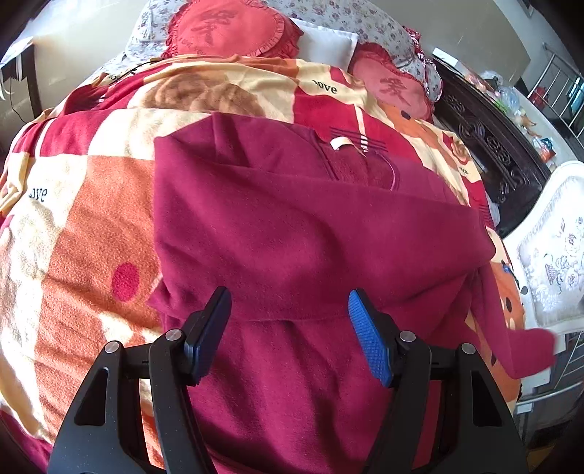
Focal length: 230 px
Would you say pixel column 244, row 167 lies more than 3.6 inches from where the camera is? Reply YES or NO.
YES

Could you tell me how far apart pixel column 199, row 88 and pixel column 172, row 293 really are in inches?
11.0 inches

What's the distance to pixel column 305, row 95 from the camera position in inches?
13.7 inches

Along the camera's optical axis, how much farther is pixel column 199, row 88 than pixel column 394, row 223 in inches?
1.7 inches

